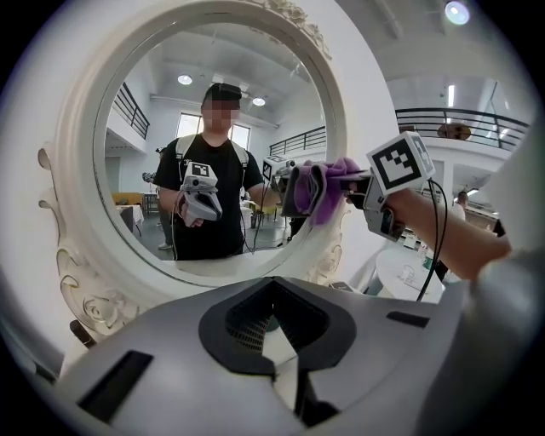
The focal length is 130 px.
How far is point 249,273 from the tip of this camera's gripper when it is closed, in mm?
171

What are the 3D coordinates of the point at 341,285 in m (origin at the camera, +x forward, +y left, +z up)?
(0.359, -0.226, -0.224)

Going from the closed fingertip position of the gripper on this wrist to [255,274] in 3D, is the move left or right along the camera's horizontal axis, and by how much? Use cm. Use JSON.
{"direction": "left", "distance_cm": 4.2}

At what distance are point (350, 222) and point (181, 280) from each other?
1.532ft

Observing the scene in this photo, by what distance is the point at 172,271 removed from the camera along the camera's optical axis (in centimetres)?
17.0

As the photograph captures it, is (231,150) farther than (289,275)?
Yes

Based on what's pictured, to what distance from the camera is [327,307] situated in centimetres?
5.8

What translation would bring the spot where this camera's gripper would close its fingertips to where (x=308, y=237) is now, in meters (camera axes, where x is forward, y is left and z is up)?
(0.192, -0.080, 0.004)

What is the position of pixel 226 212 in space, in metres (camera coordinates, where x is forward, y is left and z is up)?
(0.605, 0.221, 0.021)

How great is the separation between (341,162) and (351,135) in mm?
114

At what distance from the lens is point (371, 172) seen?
0.515ft

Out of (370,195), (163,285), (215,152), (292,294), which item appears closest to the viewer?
(292,294)

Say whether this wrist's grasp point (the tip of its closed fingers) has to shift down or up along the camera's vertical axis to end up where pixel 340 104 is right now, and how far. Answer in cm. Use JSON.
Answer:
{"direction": "up", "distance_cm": 33.1}

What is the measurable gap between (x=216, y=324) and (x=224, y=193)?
1.917 feet

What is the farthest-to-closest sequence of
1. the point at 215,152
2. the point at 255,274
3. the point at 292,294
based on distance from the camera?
the point at 215,152, the point at 255,274, the point at 292,294

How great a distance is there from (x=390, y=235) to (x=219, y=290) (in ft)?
0.82

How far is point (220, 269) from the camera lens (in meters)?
0.52

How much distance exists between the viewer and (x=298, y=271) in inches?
10.96

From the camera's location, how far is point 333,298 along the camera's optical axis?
2.60 inches

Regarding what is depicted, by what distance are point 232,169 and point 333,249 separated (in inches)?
21.28

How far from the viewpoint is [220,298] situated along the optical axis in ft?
0.22

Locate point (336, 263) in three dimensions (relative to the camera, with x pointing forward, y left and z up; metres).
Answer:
(0.363, -0.200, -0.146)

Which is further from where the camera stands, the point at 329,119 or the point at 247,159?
the point at 247,159

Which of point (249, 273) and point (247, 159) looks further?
point (247, 159)

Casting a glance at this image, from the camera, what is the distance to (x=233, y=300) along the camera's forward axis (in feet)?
0.22

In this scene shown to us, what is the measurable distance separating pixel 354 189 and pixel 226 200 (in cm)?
53.2

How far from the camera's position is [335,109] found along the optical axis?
24.9 cm
